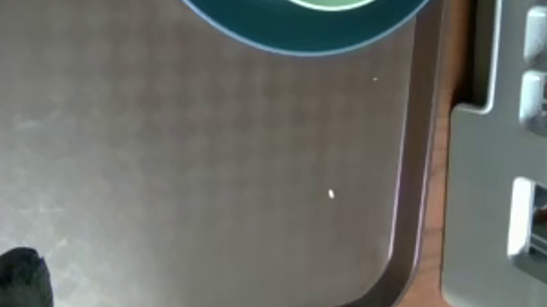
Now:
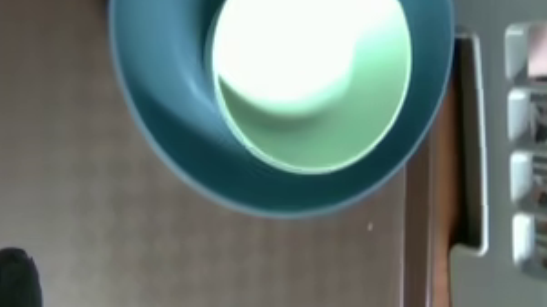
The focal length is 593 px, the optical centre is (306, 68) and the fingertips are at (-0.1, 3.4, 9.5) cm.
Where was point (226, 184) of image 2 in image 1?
[234, 18]
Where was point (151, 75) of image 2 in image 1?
out of view
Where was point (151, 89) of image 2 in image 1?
out of view
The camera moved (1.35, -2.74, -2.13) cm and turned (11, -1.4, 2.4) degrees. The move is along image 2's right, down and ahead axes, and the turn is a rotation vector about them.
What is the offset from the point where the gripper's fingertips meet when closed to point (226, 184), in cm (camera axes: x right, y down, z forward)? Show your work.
Match in image 1: (234, 18)
Lens distortion: small
Without the rotation = (234, 18) rotated by (-11, 1.4, -2.4) degrees = (249, 135)
Parallax in y = 135 − 184 = -49 px
Pixels from centre = 135 − 68 = 67 px
Depth = (focal length × move down − pixels from centre × move ahead) / parallax = (593 × (-2.74) − 67 × (-2.13)) / (-49) = (-1624.82 − (-142.71)) / (-49) = -1482.11 / (-49) = 30.2 cm
Right of the camera = (x − centre x) × depth / focal length = (226 − 306) × 30.2 / 593 = -4.1 cm
Down from the camera = (y − centre y) × depth / focal length = (184 − 68) × 30.2 / 593 = 5.9 cm
Offset = (right, down, depth) − fingertips = (-4.1, 5.9, 30.2) − (-0.1, 3.4, 9.5) = (-4.0, 2.5, 20.7) cm
Between the fingers? no
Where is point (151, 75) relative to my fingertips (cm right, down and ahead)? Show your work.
Match in image 1: out of view, so can't triangulate
Estimated depth ≈ 30.6 cm
Right of the camera = (x − centre x) × depth / focal length = (151 − 306) × 30.6 / 593 = -8.0 cm
Down from the camera = (y − centre y) × depth / focal length = (75 − 68) × 30.6 / 593 = 0.4 cm
Offset = (right, down, depth) − fingertips = (-8.0, 0.4, 30.6) − (-0.1, 3.4, 9.5) = (-7.9, -3.0, 21.1) cm
Between the fingers? no
